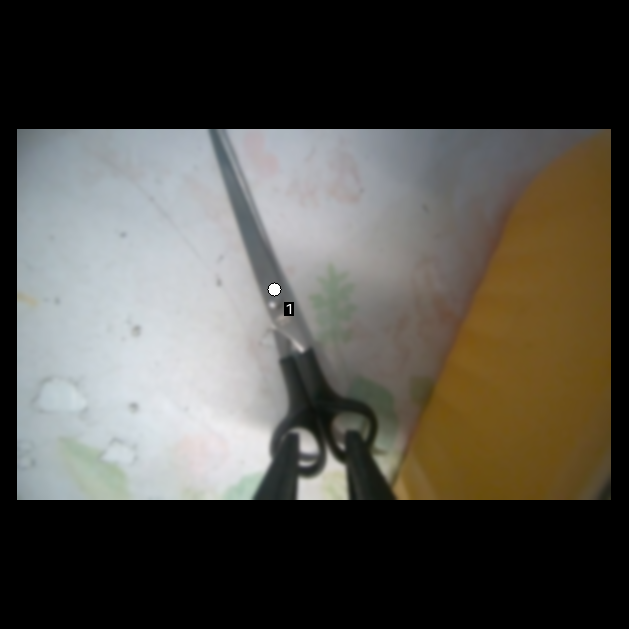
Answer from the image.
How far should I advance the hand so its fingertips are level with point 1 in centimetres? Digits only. 2.8
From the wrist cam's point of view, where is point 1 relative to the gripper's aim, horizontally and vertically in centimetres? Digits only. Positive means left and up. [2.0, 5.7]
